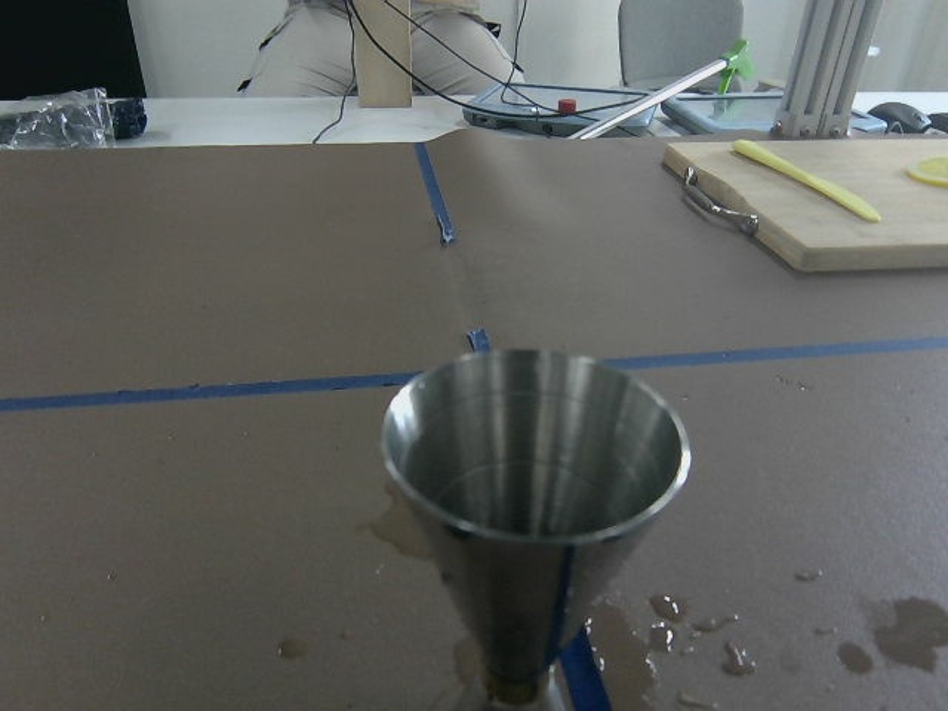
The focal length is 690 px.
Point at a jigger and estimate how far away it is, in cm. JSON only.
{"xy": [535, 462], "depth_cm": 13.0}
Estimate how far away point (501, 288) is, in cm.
40.5
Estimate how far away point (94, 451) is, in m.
0.276
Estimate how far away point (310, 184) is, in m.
0.551
